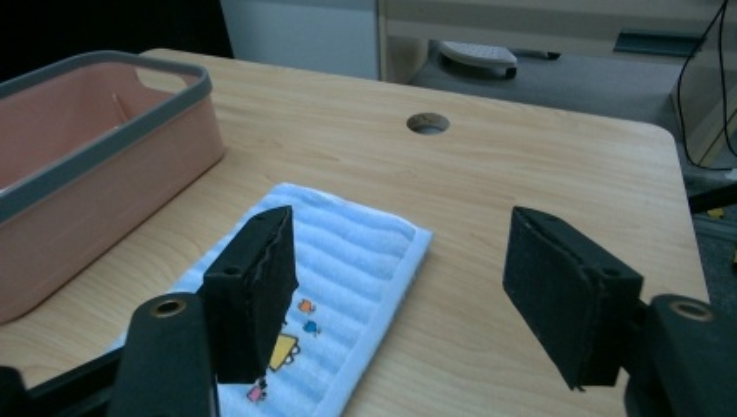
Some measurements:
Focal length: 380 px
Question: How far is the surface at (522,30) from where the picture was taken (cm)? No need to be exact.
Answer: approx. 125 cm

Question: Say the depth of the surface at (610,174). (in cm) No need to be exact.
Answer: approx. 35 cm

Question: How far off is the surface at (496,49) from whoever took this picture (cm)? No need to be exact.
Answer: approx. 179 cm

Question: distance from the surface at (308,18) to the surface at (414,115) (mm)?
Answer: approx. 1221 mm

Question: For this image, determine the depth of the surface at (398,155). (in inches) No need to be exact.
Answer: approx. 15 in

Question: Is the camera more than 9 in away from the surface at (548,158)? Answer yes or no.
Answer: yes

